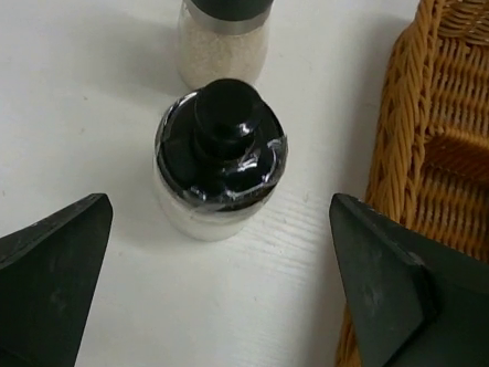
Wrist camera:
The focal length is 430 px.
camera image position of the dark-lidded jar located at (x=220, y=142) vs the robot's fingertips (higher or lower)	Higher
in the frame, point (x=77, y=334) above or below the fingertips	Below
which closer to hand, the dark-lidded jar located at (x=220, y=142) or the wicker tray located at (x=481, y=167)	The dark-lidded jar
